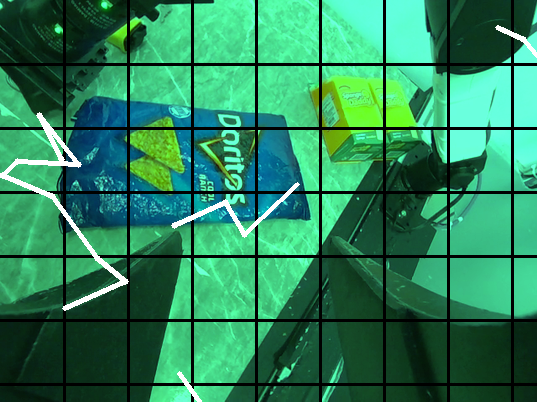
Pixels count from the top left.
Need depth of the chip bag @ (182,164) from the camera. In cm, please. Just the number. 41.1
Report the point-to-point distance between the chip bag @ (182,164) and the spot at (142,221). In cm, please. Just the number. 8.5
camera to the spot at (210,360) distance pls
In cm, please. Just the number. 37.8
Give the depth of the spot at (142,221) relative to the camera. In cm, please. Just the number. 38.1
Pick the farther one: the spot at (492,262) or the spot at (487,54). spot at (492,262)
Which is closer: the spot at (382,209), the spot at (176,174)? spot at (176,174)
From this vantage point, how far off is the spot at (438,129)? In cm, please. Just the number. 41.8
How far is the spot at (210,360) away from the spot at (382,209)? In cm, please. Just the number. 35.1
